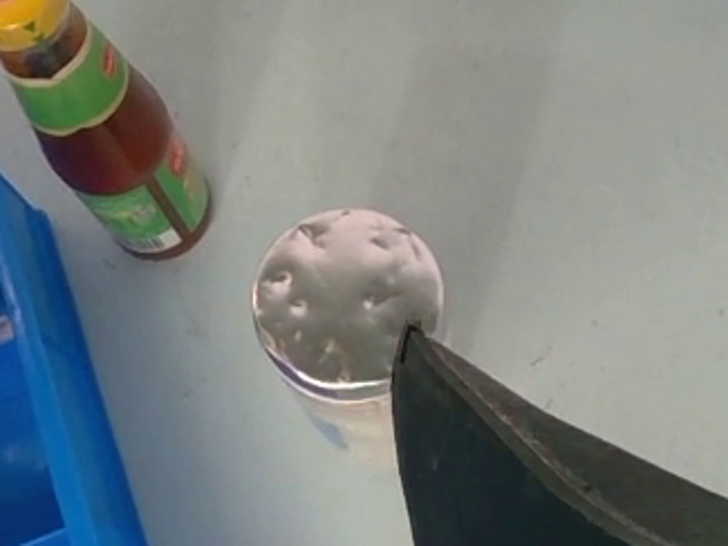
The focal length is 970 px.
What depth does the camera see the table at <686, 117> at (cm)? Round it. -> About 46 centimeters from the camera.
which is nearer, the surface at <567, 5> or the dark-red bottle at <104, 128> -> The dark-red bottle at <104, 128> is closer to the camera.
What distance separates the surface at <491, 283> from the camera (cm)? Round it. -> That's 44 centimeters.
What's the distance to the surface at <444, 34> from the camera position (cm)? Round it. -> The camera is 49 centimeters from the surface at <444, 34>.
